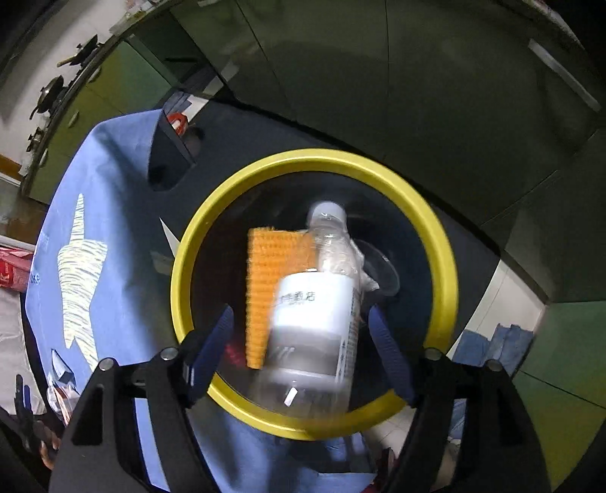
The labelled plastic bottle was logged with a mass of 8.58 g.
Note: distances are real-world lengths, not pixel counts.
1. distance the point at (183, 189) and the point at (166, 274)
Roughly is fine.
107 centimeters
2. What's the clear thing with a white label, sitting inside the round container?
It's a clear plastic bottle.
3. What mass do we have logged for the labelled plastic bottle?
The labelled plastic bottle's logged mass is 8.58 g.
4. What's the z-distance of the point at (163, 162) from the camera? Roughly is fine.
40 centimeters
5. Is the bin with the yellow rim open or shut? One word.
Open
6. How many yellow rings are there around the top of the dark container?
There is one yellow ring.
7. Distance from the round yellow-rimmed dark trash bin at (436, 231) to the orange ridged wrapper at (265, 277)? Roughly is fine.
14 centimeters
